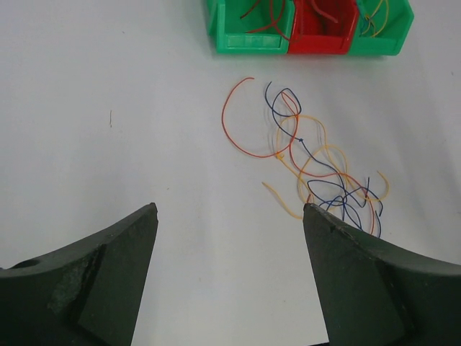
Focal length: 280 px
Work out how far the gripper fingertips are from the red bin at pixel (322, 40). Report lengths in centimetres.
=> About 43.0 centimetres from the red bin at pixel (322, 40).
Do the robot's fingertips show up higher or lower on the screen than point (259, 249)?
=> In the 2D image, the robot's fingertips appear higher than point (259, 249).
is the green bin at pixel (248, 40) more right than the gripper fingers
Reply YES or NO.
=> YES
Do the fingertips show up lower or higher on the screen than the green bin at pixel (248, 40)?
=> The fingertips are lower in the camera image.
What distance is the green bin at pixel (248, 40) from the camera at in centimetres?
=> I'd say 43.1 centimetres.
